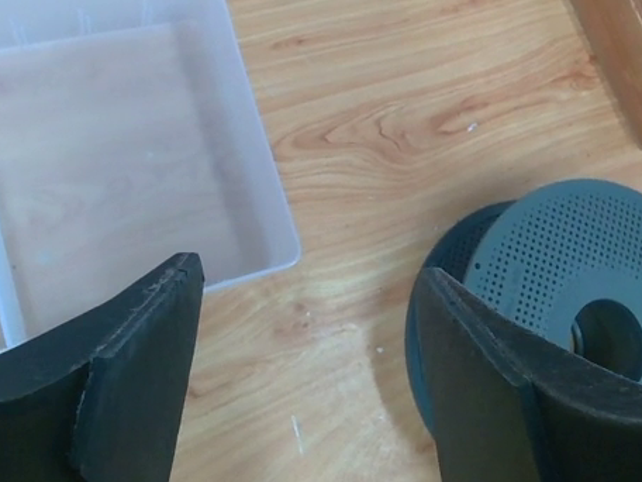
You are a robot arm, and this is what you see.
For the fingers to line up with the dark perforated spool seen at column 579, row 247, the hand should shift 15.6 centimetres right.
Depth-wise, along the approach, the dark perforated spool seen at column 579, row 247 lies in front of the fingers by 12.7 centimetres.
